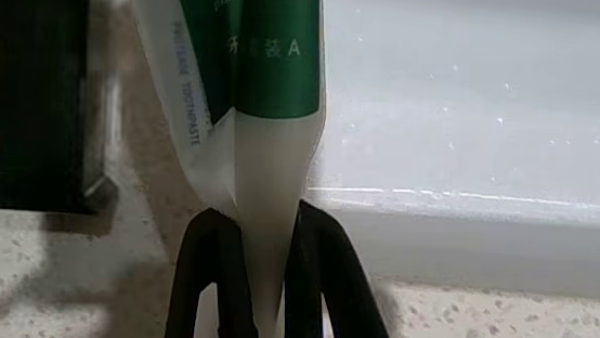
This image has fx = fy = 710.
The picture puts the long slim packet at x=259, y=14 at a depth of 11.2 centimetres.
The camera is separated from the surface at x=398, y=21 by 40.9 centimetres.
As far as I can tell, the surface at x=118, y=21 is 25.1 centimetres from the camera.
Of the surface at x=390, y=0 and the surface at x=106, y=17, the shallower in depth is the surface at x=106, y=17.
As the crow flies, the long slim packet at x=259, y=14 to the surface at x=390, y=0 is 30.7 centimetres.
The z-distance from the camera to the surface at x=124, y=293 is 26.3 centimetres.
